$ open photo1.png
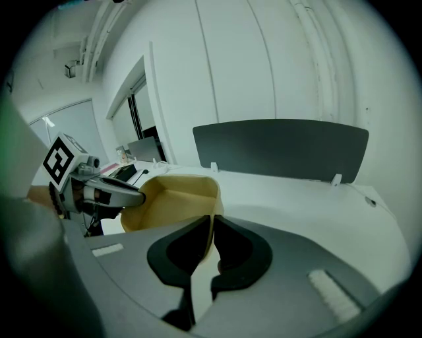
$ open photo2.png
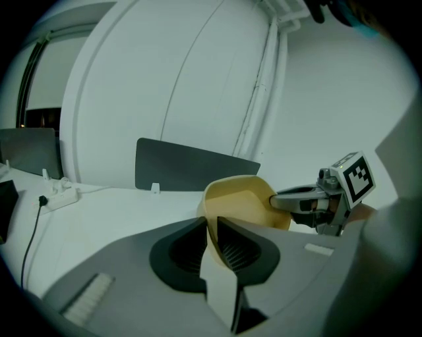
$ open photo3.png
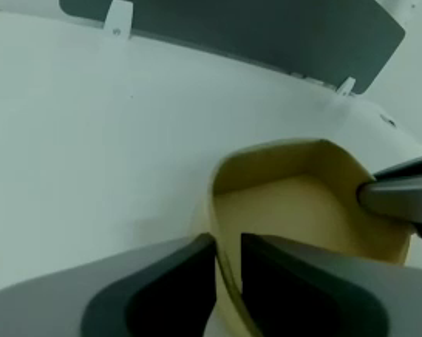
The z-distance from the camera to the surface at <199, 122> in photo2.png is 534 millimeters.
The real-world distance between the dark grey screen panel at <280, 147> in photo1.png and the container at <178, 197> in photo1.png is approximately 387 millimeters.
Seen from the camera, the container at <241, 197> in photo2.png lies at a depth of 183 millimeters.
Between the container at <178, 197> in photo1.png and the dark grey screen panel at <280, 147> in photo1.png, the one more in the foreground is the container.
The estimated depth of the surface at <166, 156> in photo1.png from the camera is 851 millimeters.
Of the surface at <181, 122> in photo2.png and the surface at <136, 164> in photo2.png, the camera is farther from the surface at <181, 122> in photo2.png.
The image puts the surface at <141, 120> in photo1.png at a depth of 1131 millimeters.
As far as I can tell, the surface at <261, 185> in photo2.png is 185 millimeters from the camera.
